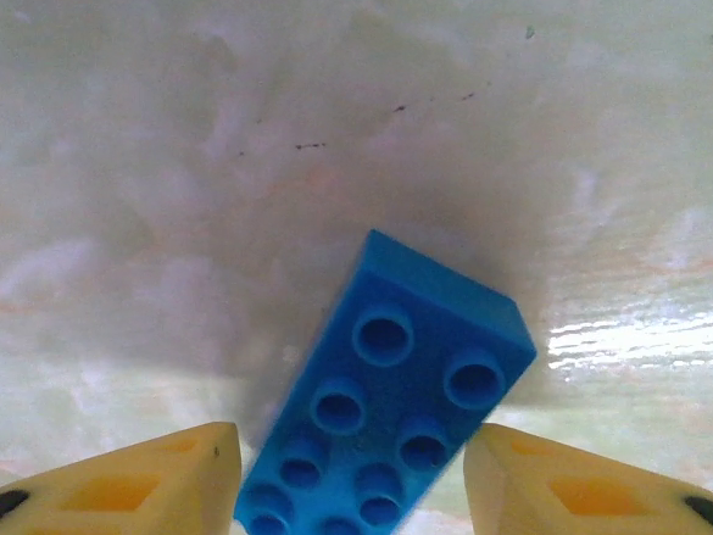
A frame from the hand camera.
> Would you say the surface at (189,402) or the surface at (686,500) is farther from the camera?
surface at (189,402)
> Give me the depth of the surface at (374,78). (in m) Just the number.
0.082
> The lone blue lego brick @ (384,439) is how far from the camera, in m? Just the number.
0.085
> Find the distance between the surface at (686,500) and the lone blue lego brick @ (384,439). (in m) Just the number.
0.044
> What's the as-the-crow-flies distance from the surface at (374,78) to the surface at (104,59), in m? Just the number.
0.049
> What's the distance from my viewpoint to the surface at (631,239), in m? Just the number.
0.088
